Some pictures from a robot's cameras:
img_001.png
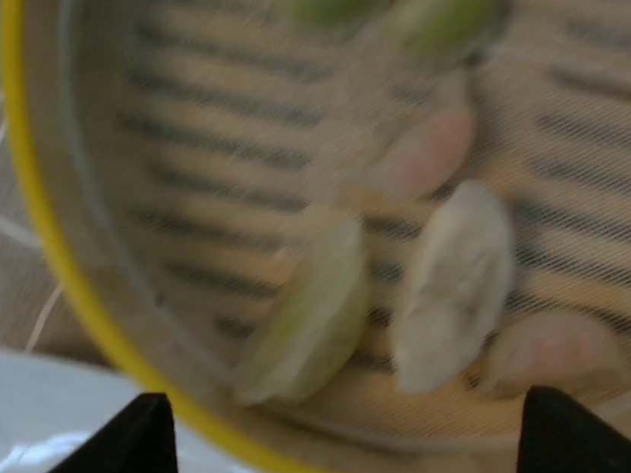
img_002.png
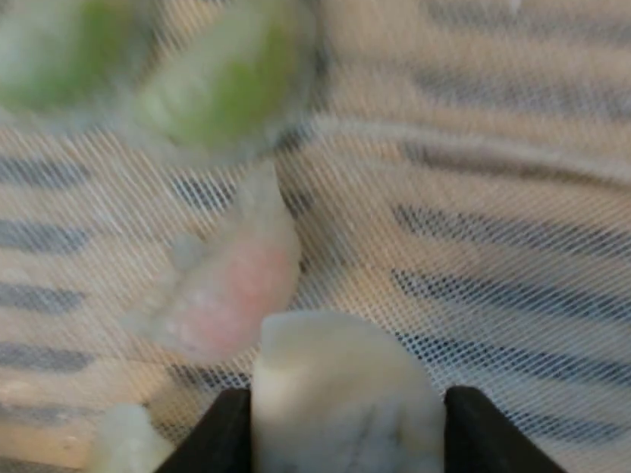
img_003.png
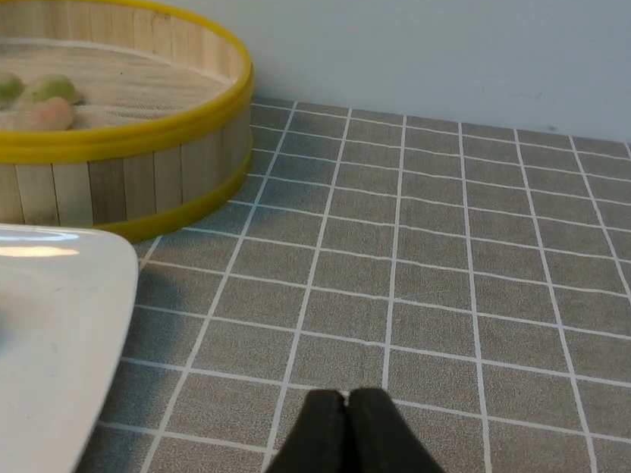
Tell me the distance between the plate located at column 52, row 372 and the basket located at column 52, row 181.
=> Roughly 4.3 inches
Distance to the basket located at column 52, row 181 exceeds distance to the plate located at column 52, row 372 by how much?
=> Roughly 2.3 inches
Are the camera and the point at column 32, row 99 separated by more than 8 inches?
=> Yes
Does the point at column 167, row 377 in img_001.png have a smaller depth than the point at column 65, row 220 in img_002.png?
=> No
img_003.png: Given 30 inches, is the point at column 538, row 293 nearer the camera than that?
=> Yes
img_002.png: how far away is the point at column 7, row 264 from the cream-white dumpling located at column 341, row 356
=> Roughly 3.7 inches
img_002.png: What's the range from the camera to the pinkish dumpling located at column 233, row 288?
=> Roughly 5.9 inches
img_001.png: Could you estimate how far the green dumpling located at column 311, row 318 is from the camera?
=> Roughly 8.2 inches
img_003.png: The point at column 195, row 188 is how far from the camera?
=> Roughly 16.4 inches
